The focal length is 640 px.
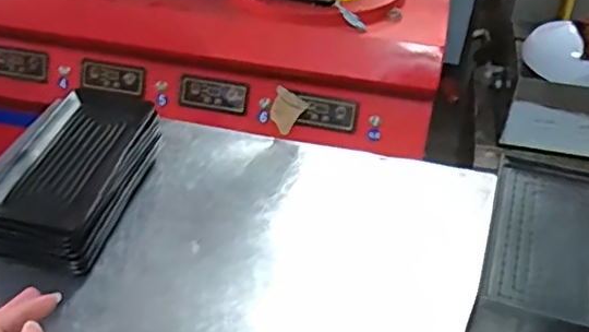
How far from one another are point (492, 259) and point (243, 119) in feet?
2.42

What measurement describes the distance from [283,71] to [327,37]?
105 millimetres

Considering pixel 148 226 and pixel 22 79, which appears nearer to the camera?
pixel 148 226

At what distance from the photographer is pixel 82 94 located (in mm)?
710

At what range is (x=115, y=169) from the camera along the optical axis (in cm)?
61.0

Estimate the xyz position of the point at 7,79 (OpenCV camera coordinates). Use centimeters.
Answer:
(-58.1, -17.5, 127.6)

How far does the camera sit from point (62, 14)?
121.9 centimetres

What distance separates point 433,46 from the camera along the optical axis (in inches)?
41.50

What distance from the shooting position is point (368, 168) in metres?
0.79

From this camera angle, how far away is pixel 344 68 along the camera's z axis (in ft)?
3.62

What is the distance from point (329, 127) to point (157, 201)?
0.54 meters

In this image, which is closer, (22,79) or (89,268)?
(89,268)

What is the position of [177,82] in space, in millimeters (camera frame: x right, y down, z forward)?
(-219, -156, 1192)

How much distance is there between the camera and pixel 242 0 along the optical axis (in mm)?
1130

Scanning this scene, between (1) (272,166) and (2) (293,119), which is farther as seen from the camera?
(2) (293,119)

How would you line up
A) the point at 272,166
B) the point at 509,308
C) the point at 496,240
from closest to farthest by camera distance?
the point at 509,308 → the point at 496,240 → the point at 272,166

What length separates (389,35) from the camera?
1.06 m

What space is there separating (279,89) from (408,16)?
0.26m

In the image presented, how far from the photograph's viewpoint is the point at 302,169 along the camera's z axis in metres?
0.73

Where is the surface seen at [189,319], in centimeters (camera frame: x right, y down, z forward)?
(-9.1, 13.2, 54.8)

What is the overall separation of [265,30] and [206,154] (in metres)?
0.46

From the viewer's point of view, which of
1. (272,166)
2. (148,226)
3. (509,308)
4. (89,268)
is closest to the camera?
(509,308)

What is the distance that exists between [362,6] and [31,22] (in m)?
0.67
